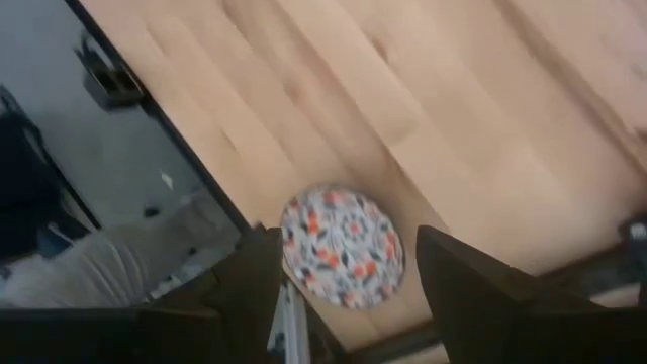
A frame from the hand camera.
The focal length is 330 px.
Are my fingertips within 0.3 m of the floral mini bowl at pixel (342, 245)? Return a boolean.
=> True
